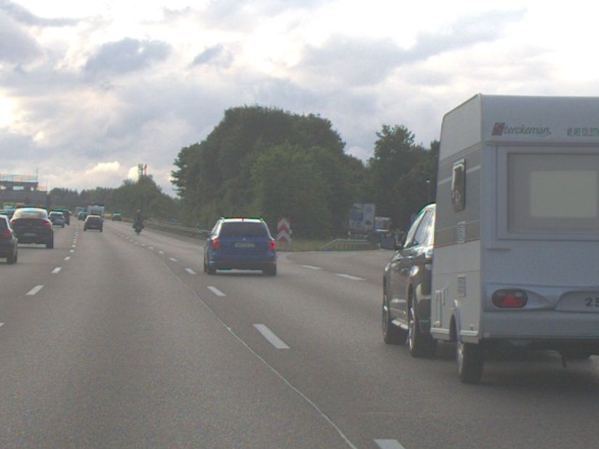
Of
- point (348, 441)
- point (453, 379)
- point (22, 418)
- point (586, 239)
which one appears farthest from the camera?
point (453, 379)

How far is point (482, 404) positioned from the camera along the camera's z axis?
19.9 meters

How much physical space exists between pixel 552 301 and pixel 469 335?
3.61m

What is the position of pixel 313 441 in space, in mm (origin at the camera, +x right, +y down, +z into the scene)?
(93, 1439, 16678)

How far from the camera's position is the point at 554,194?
19556 millimetres

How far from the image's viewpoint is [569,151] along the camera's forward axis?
64.2 feet

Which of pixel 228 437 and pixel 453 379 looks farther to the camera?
pixel 453 379

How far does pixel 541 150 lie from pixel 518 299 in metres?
1.17

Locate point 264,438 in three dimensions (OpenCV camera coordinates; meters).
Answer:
(-0.24, 1.45, 17.00)

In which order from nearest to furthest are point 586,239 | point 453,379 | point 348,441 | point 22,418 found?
point 348,441
point 22,418
point 586,239
point 453,379

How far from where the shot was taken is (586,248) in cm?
1955

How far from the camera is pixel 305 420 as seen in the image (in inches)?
723

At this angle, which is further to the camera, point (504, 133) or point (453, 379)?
point (453, 379)

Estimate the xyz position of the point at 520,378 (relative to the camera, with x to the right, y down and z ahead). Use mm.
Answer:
(1855, 1288, 21054)

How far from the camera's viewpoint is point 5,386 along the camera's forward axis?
2129 cm

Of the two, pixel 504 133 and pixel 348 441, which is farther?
pixel 504 133

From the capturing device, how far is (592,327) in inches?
768

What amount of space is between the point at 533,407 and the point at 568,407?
0.91ft

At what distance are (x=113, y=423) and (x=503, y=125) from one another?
4.71 m

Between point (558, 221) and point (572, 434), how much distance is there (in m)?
2.56

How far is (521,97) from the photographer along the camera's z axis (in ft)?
64.5

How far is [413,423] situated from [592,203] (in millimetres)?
2714

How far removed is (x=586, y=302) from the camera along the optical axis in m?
19.4
